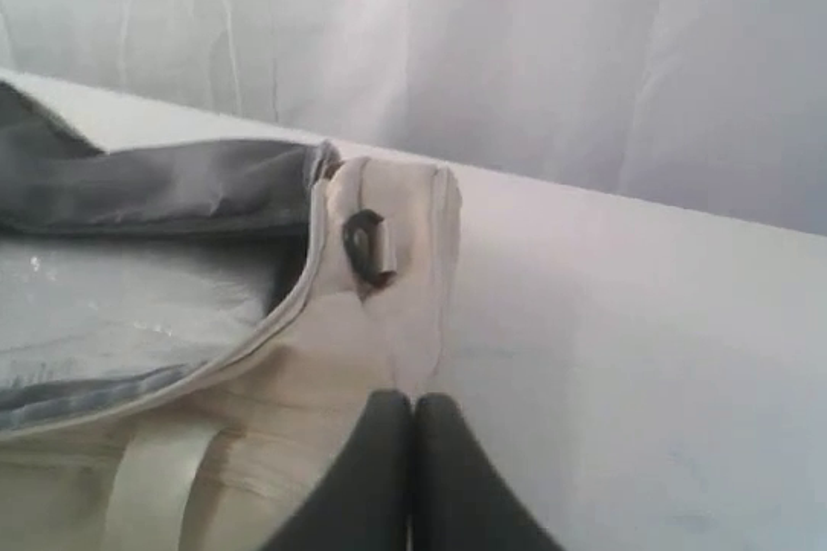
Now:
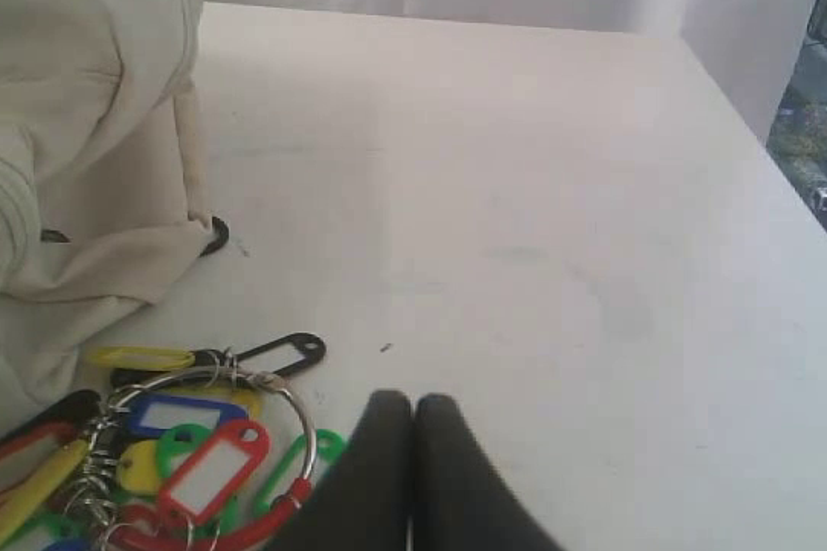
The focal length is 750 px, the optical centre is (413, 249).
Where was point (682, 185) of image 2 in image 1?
out of view
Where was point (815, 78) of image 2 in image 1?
out of view
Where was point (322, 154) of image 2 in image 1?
[531, 365]
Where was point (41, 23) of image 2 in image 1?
[347, 376]
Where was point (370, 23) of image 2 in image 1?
[590, 200]
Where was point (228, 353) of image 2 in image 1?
out of view
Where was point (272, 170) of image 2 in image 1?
[486, 376]
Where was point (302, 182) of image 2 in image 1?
[511, 395]
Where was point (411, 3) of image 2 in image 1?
[632, 172]
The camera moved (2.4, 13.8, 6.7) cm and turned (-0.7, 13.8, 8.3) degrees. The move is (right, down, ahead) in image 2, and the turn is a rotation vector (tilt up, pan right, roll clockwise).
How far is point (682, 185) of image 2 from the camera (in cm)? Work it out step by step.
Match in image 1: out of view, so can't triangulate
Estimated depth ≈ 49.2 cm
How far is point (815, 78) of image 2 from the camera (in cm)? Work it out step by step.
Match in image 1: out of view, so can't triangulate
Estimated depth ≈ 219.7 cm
